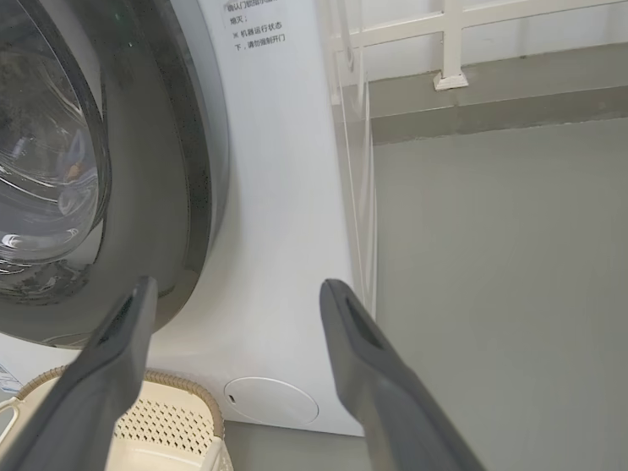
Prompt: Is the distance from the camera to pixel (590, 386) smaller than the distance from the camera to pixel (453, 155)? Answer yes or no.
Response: Yes.

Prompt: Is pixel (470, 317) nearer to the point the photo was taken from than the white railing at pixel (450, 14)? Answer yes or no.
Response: Yes.

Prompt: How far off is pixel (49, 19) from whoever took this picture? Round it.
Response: Maybe 0.19 m.

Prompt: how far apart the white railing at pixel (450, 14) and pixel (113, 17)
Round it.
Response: My estimate is 0.87 m.

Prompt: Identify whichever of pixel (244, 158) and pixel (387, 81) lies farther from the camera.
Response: Pixel (387, 81), it's more distant.

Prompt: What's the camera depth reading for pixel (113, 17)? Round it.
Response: That's 0.17 m.

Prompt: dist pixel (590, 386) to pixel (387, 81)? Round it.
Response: Approximately 0.77 m.

